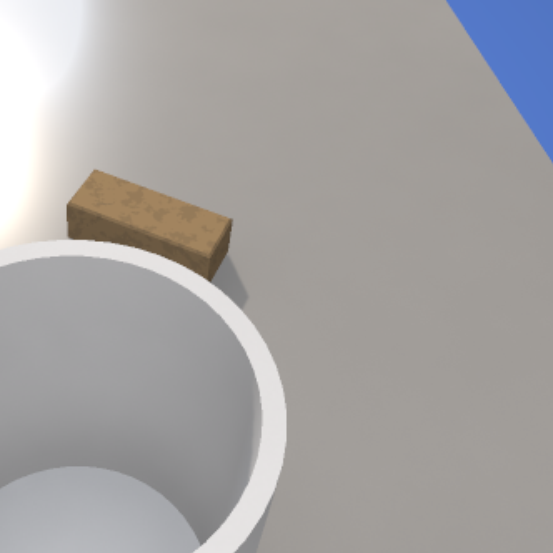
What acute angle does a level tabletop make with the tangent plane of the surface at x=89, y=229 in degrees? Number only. 90
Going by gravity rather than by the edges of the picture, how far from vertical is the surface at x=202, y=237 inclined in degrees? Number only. 90
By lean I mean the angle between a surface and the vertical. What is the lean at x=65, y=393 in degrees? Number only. 2
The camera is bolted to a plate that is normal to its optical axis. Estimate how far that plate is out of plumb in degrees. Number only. 48
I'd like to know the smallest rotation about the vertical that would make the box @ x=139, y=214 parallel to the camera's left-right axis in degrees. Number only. 20
